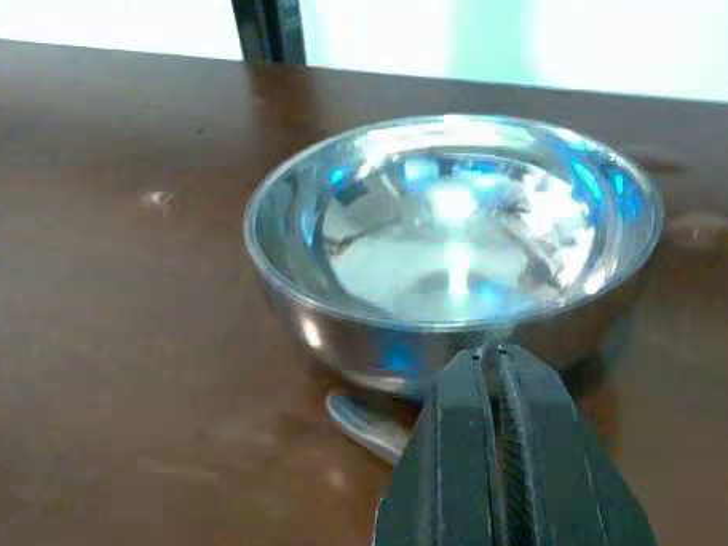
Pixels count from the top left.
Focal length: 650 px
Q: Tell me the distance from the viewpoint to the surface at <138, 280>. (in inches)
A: 13 inches
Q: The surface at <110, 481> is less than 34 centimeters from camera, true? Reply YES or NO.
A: YES
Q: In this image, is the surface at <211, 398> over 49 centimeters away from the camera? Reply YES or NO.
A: NO
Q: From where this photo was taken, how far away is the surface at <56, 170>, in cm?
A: 46 centimeters
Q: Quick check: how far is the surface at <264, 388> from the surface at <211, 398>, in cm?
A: 2 centimeters
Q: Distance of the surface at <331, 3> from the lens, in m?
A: 0.75 meters
